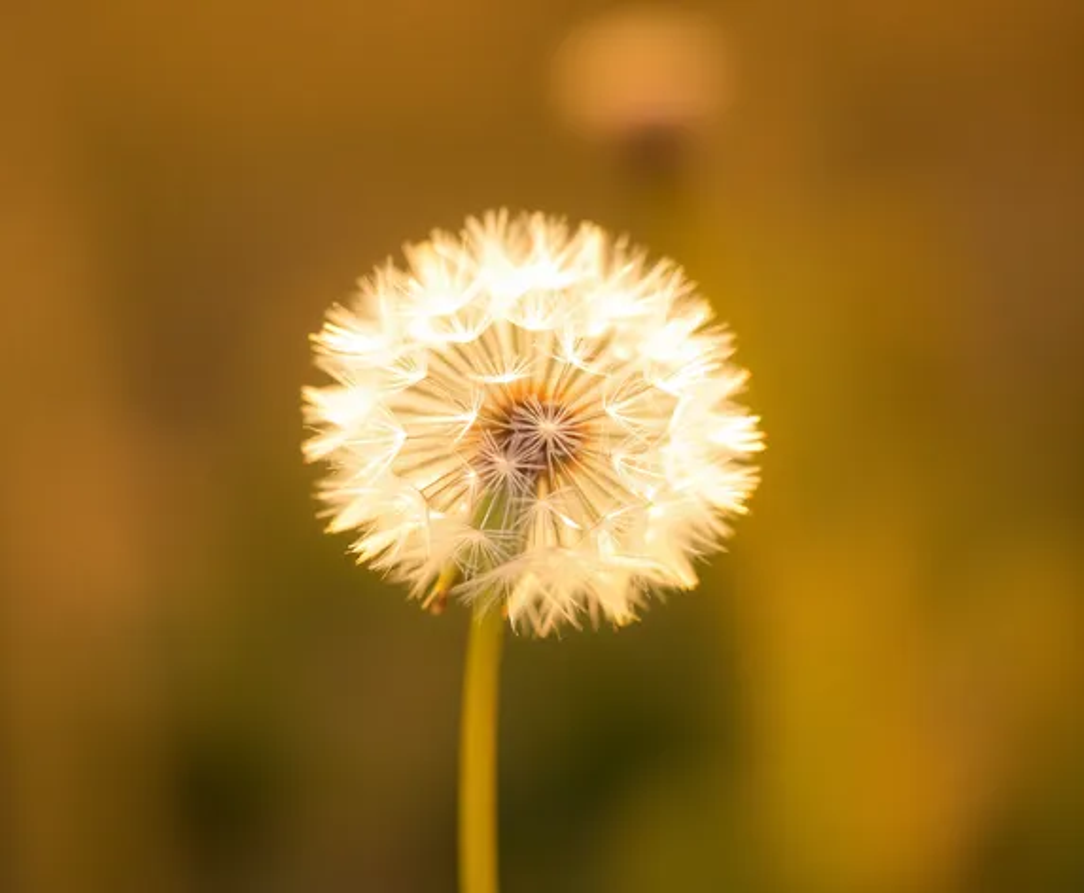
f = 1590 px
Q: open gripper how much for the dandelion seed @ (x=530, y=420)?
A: About 4.4 centimeters
